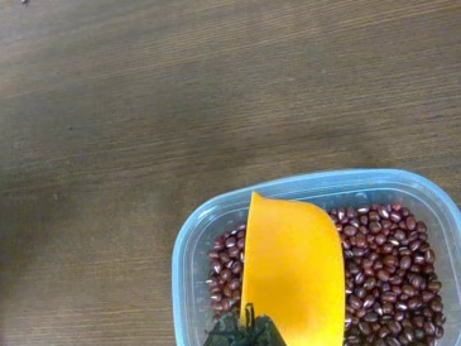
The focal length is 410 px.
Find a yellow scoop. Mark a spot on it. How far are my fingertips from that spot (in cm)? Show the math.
Where the fingertips would meet: at (249, 335), depth ~ 9.5 cm
Yellow scoop: at (292, 279), depth ~ 11.6 cm
Ahead = object depth - fingertip depth = 11.6 - 9.5 = 2.1 cm
Right of the fingertips ~ 1.2 cm
Down from the fingertips ~ -0.8 cm
Straight-line distance = sqrt(ahead**2 + right**2 + down**2) = sqrt(2.1**2 + 1.2**2 + (-0.8)**2) = 2.5 cm
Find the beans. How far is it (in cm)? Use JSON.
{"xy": [393, 288], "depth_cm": 23.8}
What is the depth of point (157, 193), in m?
0.332
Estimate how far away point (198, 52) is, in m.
0.360
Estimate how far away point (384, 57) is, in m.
0.324
